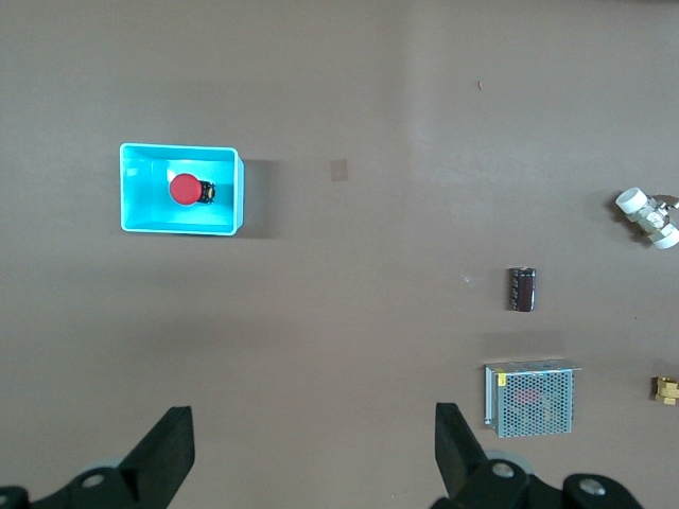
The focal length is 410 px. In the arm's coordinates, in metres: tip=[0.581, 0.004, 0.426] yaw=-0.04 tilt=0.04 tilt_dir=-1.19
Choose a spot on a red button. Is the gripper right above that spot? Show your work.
Red button: pixel (185, 188)
Spot straight below the gripper: (330, 264)
Gap right in the picture ≈ -0.174 m
Gap up in the picture ≈ 0.108 m
Picture right, in the arm's axes = (cos(yaw), sin(yaw)) = (cos(-0.04), sin(-0.04)) = (0.999, -0.040)
Picture up, in the arm's axes = (-sin(yaw), cos(yaw)) = (0.040, 0.999)
Move = gap right × picture right + gap up × picture up = -0.174 × (0.999, -0.040) + 0.108 × (0.040, 0.999) = (-0.170, 0.115) m
Target = tip + move = (0.581, 0.004) + (-0.170, 0.115) = (0.411, 0.119) m
Length of the move = √((-0.170)² + 0.115²) = 0.205 m
Lined up (within 0.02 m)? 0.205 ≥ 0.02, so no
